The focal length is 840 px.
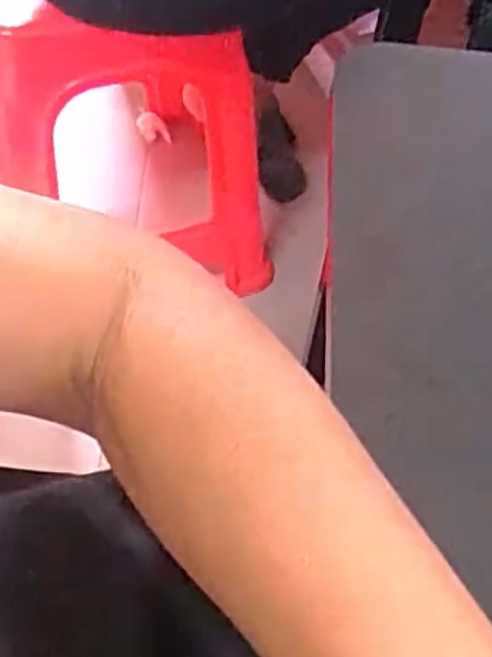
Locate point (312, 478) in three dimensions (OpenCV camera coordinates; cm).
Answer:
(1.7, 3.7, 21.2)

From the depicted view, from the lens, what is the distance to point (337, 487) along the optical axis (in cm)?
21.3

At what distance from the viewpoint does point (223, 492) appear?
21.2 centimetres

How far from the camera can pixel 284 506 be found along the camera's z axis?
20.6cm

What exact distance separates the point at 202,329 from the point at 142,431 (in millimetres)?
33

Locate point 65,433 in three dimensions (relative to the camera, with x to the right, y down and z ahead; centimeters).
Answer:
(-11.8, 6.8, 56.0)

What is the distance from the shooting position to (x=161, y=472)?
0.744 feet

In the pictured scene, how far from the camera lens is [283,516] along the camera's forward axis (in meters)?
0.20

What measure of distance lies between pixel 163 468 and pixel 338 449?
47mm

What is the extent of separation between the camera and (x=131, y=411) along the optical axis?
0.747 feet

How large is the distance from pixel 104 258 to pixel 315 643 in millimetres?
116

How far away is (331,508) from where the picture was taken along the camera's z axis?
0.21 m

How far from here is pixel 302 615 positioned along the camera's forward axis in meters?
0.19

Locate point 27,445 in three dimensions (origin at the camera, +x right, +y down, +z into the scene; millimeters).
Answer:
(-145, 77, 565)

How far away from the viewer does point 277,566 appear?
199mm
